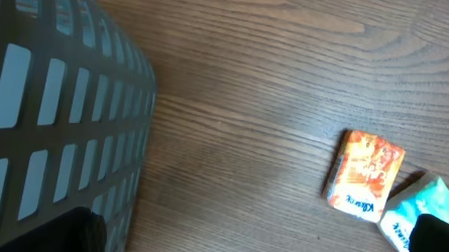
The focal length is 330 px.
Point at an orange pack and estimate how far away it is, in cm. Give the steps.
Pixel: (364, 171)
Edge pixels: (348, 213), (378, 137)
Size in the image = sqrt((378 - 348)**2 + (213 - 137)**2) = 82 px
Real size ~ 7.6 cm
Distance = focal length * real size / size in the image = 330 * 7.6 / 82 = 30.6 cm
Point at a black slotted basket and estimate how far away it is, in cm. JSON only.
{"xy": [62, 171], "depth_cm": 14.6}
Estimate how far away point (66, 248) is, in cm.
8.1
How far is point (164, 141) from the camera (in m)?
0.34
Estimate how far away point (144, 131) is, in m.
0.31
